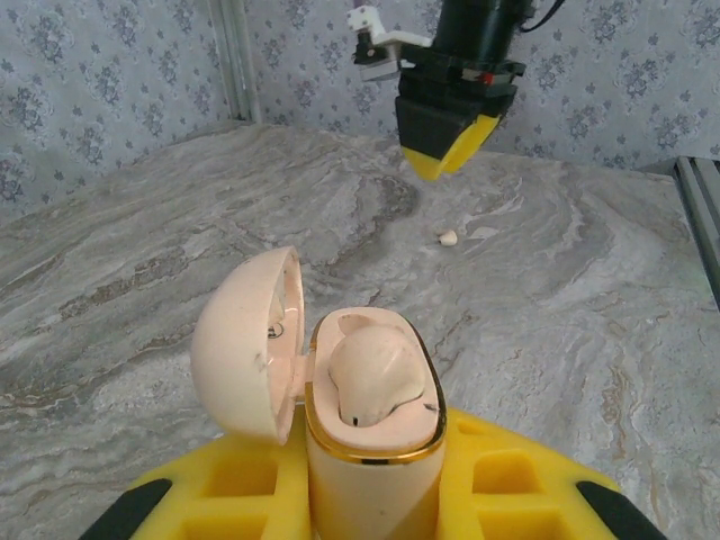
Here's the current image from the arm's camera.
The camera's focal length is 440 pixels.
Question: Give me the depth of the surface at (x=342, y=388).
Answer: 6.8 centimetres.

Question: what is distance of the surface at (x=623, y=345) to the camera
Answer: 33.3 centimetres.

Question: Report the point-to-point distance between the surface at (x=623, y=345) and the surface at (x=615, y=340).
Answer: 0.7 centimetres.

